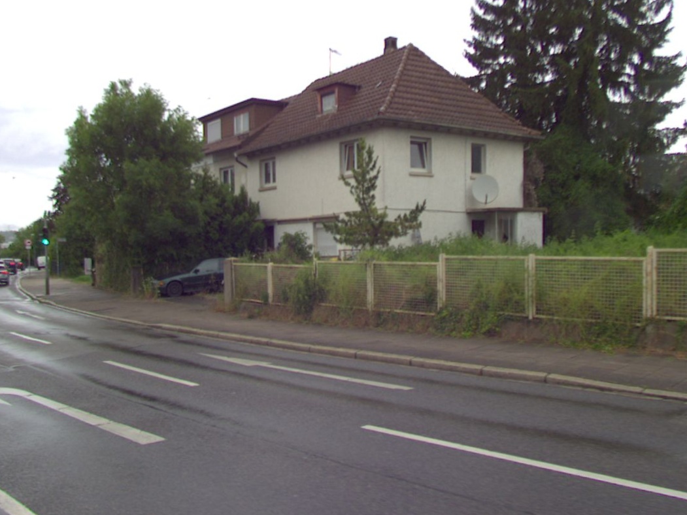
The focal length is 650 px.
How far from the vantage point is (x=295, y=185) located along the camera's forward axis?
26716 mm

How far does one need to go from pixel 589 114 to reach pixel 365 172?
65.8 ft

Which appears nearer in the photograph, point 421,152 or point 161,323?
point 161,323

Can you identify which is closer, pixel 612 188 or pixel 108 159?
pixel 108 159

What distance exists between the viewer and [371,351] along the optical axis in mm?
10723

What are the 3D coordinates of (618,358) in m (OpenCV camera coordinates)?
(3.60, 1.29, 8.83)

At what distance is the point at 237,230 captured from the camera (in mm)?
27058

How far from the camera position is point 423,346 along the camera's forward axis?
10310 mm

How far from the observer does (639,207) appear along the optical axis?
113 ft

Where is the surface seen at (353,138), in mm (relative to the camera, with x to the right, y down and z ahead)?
(329, -4266, 24215)

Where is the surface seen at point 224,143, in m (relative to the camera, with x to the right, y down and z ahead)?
(-5.76, -5.36, 31.24)

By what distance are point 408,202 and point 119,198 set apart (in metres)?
13.0

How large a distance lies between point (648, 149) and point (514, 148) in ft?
34.5

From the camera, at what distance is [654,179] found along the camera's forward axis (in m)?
33.9

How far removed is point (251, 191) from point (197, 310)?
12197 mm

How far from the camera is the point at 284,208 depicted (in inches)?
1081

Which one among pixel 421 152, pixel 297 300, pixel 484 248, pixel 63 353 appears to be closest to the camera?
pixel 63 353

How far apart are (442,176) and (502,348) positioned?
15.0 meters

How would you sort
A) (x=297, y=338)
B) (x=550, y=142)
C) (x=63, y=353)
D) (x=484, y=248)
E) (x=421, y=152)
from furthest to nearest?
(x=550, y=142) > (x=421, y=152) > (x=484, y=248) > (x=297, y=338) > (x=63, y=353)

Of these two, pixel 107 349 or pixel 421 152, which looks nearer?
pixel 107 349

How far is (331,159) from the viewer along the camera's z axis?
81.3 feet

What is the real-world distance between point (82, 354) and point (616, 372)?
804 cm

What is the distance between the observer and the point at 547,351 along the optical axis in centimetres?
947
